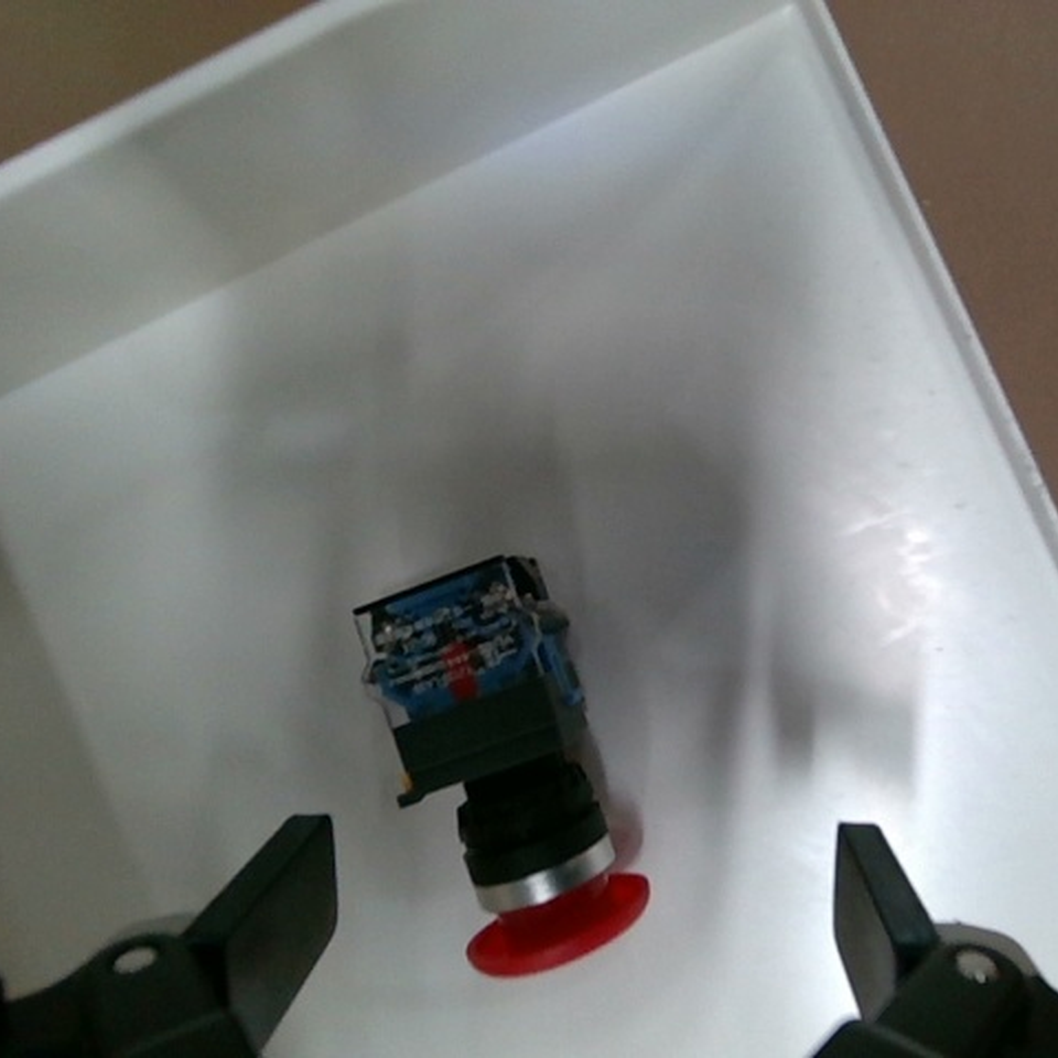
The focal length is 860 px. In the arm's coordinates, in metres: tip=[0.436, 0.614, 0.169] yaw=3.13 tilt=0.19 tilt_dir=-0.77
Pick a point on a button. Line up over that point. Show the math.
Button: at (488, 763)
Where the gripper would land: (594, 839)
Error right in the image: about -0.019 m
Error up in the image: about 0.016 m
Image right, in the arm's axes = (cos(yaw), sin(yaw)) = (cos(3.13), sin(3.13)) = (-1.000, 0.012)
Image up, in the arm's axes = (-sin(yaw), cos(yaw)) = (-0.012, -1.000)
Move = error right * image right + error up * image up = -0.019 * (-1.000, 0.012) + 0.016 * (-0.012, -1.000) = (0.019, -0.016) m
New position = tip + move = (0.436, 0.614) + (0.019, -0.016) = (0.455, 0.598) m
Distance to move = sqrt(0.019^2 + (-0.016)^2) = 0.025 m
Lined up to begin with (within 0.02 m)? 0.025 >= 0.02, so no
